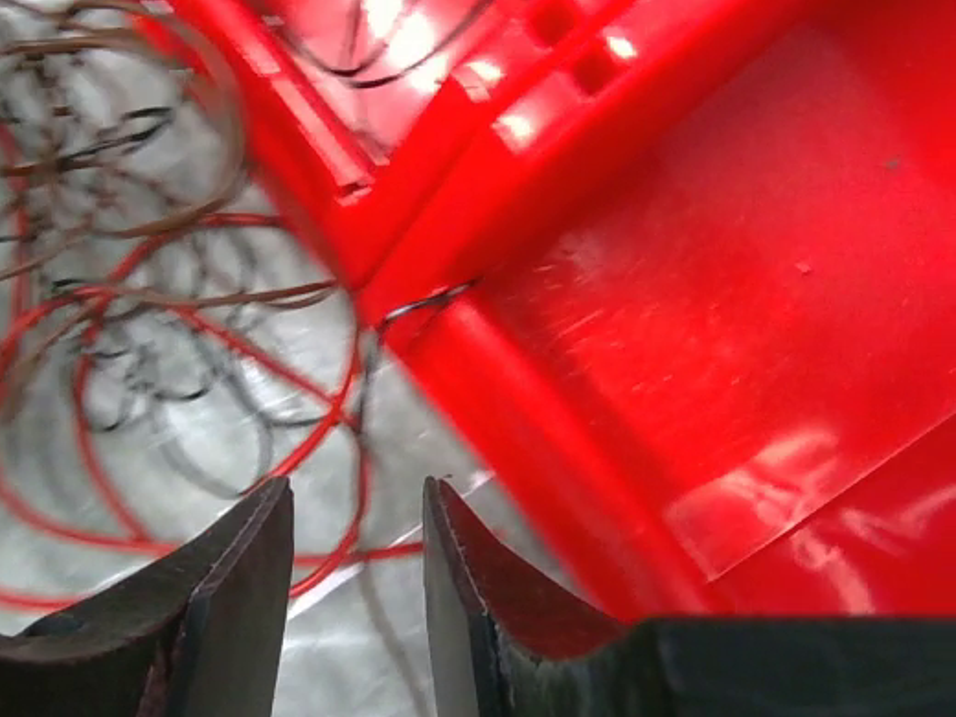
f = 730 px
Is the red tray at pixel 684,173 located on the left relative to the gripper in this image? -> no
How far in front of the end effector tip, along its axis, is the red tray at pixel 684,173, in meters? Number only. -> 0.077
